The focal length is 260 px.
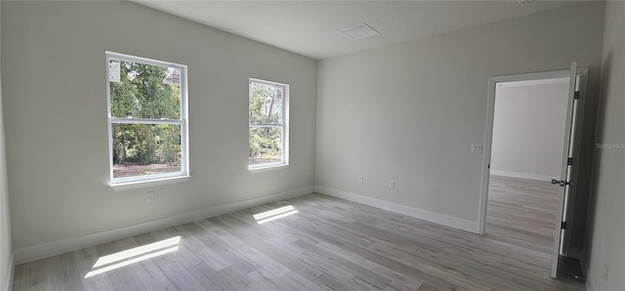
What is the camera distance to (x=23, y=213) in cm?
247

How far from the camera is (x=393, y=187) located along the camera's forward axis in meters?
4.29

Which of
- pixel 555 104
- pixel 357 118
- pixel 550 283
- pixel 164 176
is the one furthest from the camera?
pixel 555 104

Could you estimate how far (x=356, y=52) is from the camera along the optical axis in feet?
15.1

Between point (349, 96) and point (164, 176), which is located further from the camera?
point (349, 96)

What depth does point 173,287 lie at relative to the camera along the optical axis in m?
2.19

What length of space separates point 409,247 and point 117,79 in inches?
152

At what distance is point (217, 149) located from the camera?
3828 mm

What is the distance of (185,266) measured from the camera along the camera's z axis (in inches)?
99.1

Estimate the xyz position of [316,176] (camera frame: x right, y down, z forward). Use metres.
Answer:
(0.09, 0.65, 5.46)

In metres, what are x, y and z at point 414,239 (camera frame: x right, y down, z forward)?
(1.27, 1.17, 3.22)

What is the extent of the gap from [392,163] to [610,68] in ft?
8.52

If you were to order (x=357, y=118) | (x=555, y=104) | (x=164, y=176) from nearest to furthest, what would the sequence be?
(x=164, y=176) → (x=357, y=118) → (x=555, y=104)

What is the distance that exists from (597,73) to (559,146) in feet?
18.5

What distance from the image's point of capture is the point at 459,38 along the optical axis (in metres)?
3.52

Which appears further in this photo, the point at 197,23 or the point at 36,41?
the point at 197,23

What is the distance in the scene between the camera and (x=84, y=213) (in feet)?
9.14

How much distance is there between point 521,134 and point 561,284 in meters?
6.67

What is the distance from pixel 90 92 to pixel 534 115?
9759 mm

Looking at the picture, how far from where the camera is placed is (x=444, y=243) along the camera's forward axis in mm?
3129

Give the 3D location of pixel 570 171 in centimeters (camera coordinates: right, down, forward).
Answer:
(282, 28, 282)

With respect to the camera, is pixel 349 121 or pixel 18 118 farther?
pixel 349 121

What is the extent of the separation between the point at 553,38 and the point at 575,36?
7.1 inches
